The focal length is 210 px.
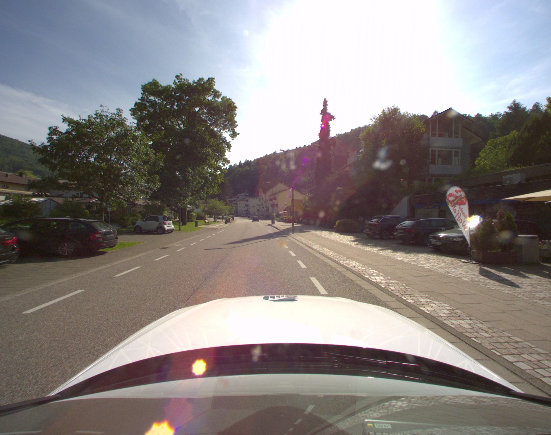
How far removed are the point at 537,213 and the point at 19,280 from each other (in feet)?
66.5

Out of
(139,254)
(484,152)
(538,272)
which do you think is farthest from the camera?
(484,152)

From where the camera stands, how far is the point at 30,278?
5.50 m

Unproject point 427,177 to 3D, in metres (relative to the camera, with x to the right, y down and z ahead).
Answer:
(18.07, -4.66, 24.98)

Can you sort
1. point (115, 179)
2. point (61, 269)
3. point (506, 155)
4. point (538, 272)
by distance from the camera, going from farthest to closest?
1. point (506, 155)
2. point (115, 179)
3. point (61, 269)
4. point (538, 272)

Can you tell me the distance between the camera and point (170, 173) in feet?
69.3

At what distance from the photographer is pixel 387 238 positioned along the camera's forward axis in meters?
13.5

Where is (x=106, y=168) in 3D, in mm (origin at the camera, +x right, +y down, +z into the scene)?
(-8481, -2414, 10705)

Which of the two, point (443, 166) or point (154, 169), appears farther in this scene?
point (443, 166)

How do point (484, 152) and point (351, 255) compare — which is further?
point (484, 152)

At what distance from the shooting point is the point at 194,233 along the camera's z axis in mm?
19478

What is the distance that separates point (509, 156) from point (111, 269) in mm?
33351

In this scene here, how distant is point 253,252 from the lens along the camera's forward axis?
9140 millimetres

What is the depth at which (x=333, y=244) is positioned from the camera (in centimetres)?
1140

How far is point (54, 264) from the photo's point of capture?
6.96 metres

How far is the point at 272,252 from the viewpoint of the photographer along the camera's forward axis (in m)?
8.95

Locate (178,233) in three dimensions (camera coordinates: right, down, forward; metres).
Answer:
(-8.66, 1.42, 18.99)

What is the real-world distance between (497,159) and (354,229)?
38889 mm

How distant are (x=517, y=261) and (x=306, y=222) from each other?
26.5 m

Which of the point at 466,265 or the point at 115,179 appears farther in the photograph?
the point at 115,179

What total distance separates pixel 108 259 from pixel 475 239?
1307 centimetres

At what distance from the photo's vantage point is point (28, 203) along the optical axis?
79.0ft

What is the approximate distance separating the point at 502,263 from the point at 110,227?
569 inches
